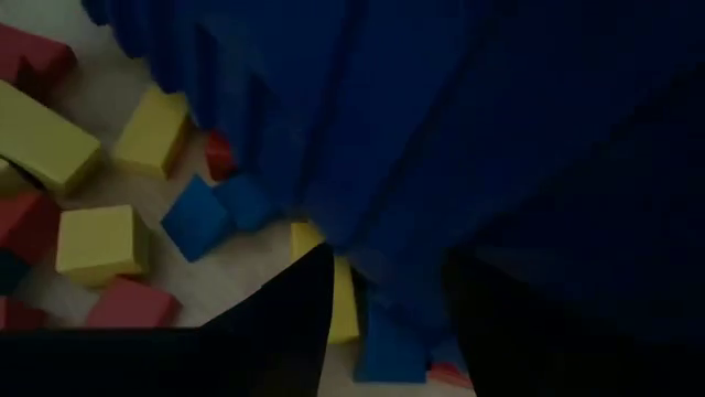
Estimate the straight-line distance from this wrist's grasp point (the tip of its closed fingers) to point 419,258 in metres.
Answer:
0.018

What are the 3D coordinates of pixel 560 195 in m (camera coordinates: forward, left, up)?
(0.074, -0.043, 0.001)

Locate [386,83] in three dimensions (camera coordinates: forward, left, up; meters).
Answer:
(0.083, -0.007, 0.027)

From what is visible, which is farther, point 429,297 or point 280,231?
point 280,231

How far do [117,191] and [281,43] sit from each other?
163mm

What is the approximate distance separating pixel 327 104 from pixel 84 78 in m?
0.228

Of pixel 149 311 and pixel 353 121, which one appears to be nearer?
pixel 353 121

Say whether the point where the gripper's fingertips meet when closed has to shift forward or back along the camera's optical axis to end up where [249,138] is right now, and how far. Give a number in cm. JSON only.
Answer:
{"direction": "forward", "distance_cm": 4.6}

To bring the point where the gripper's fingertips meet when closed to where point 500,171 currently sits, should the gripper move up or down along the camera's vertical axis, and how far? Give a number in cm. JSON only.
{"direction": "up", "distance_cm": 2.5}

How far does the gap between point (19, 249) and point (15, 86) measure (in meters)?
0.103

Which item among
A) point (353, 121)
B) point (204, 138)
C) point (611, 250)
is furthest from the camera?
point (204, 138)

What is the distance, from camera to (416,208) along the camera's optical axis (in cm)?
10.6

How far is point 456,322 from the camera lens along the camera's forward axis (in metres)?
0.096

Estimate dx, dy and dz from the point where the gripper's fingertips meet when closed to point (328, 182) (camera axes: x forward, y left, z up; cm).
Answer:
(2.2, 2.0, 2.5)

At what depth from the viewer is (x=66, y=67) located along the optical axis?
0.236 metres

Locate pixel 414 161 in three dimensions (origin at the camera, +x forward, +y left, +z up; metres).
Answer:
(0.093, -0.015, 0.010)

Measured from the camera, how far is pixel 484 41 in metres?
0.062

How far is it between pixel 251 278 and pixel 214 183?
66 mm

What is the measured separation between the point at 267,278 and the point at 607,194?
6.90 inches

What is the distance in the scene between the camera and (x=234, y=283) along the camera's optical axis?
199 mm

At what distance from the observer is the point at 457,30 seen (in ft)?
0.210

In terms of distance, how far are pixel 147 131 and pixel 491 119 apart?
0.214 metres

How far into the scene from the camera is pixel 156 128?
8.66 inches

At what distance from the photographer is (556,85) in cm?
6.1

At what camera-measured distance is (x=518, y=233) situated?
0.088 m

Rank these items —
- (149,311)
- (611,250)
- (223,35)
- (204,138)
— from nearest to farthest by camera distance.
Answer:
(611,250) < (223,35) < (149,311) < (204,138)

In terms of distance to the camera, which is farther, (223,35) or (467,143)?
(223,35)
